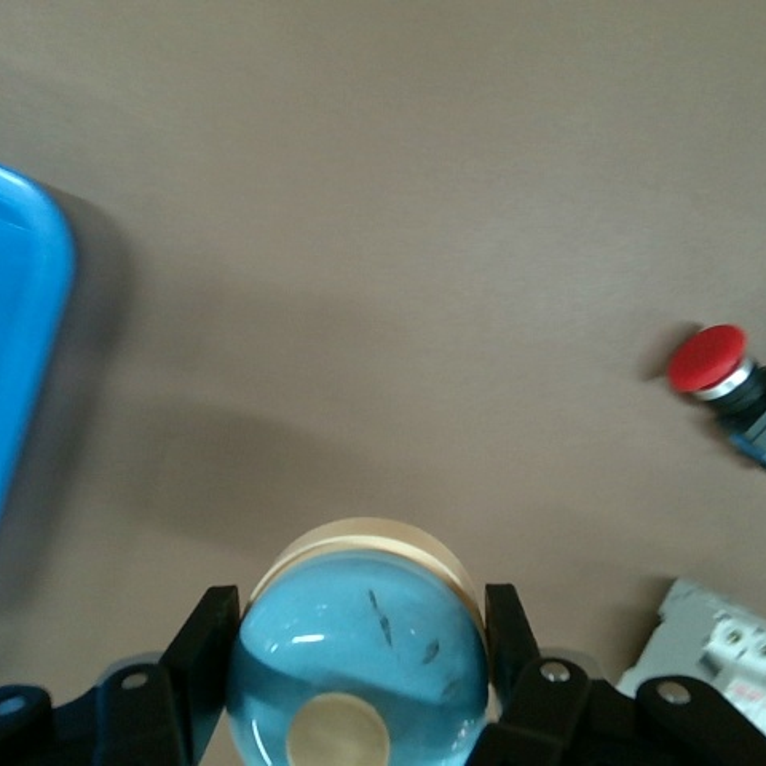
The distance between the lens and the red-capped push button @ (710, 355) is eleven inches.
